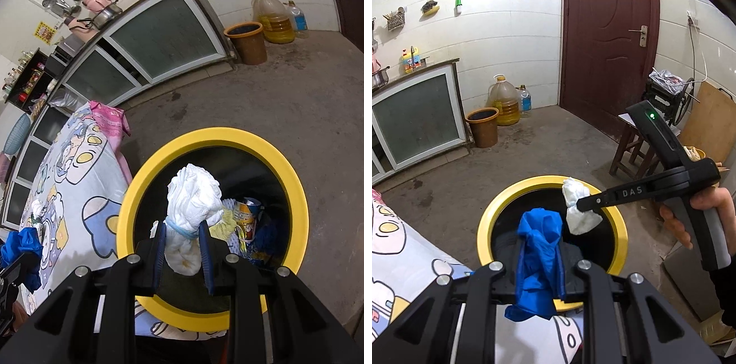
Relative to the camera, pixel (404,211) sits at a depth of 0.79m.
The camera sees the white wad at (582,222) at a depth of 0.23m.
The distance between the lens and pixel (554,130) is 1.55m.
